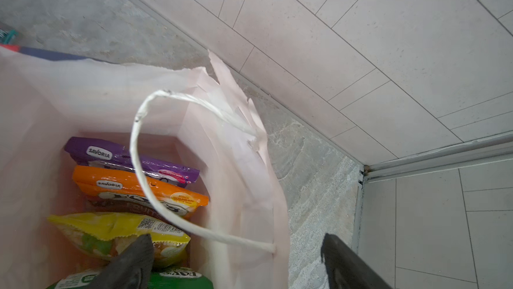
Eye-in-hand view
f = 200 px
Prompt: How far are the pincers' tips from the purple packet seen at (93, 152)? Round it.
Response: 19 centimeters.

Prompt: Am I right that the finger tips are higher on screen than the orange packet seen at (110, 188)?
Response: No.

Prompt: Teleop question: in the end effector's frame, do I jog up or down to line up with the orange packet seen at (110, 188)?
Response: Down.

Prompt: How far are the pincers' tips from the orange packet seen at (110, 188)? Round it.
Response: 17 centimeters.

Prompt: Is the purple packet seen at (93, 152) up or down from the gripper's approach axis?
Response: Down.

